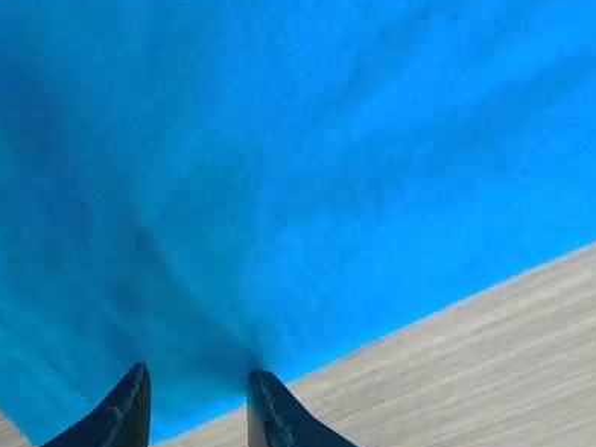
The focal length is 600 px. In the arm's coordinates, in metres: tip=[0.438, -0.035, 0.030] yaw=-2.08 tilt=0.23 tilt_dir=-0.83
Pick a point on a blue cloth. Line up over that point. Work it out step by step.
Blue cloth: at (209, 158)
Where the gripper would land: (200, 352)
Error right in the picture ~ 0.003 m
Error up in the picture ~ 0.054 m
Picture right, in the arm's axes = (cos(yaw), sin(yaw)) = (cos(-2.08), sin(-2.08)) = (-0.487, -0.873)
Picture up, in the arm's axes = (-sin(yaw), cos(yaw)) = (0.873, -0.487)
Move = error right * picture right + error up * picture up = 0.003 * (-0.487, -0.873) + 0.054 * (0.873, -0.487) = (0.046, -0.029) m
Target = tip + move = (0.438, -0.035) + (0.046, -0.029) = (0.484, -0.064) m
Distance to move = sqrt(0.046**2 + (-0.029)**2) = 0.054 m
Already lined up (within 0.02 m)? 0.054 >= 0.02, so no
